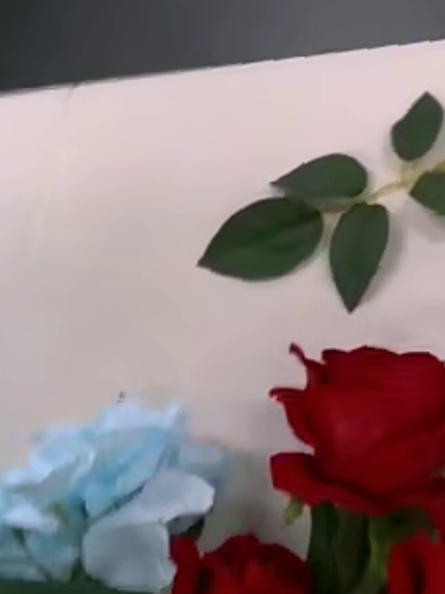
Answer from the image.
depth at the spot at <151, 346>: 43.4cm.
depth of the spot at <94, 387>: 43.9cm.
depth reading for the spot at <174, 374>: 42.1cm.
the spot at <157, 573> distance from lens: 29.4cm.
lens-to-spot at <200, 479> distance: 31.7cm.
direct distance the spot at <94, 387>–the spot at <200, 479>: 13.9cm.
